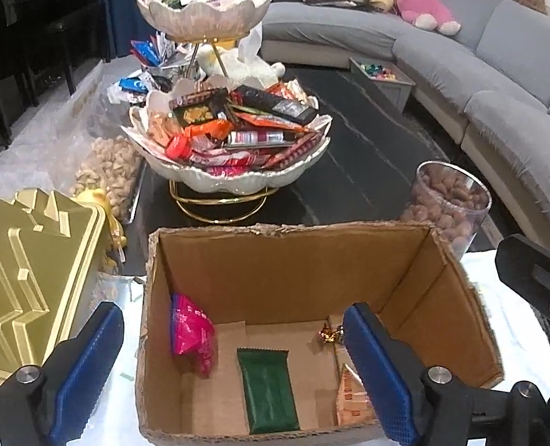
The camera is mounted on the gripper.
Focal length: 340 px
the surface at column 188, row 339/the surface at column 501, row 327 farther from lens:
the surface at column 501, row 327
the surface at column 224, row 104 depth beyond the surface at column 436, row 258:
20.5 cm
camera depth of the surface at column 164, row 376:
21.3 cm
farther from viewpoint the surface at column 258, row 139 vs the surface at column 340, row 397:
the surface at column 258, row 139
true distance the surface at column 164, row 376 to the surface at column 436, row 258:
23.5 cm
spatial distance the surface at column 501, row 327 to the surface at column 224, row 104:
50.2 cm
the surface at column 258, row 139 distance from the surface at column 188, row 339:
24.9 cm
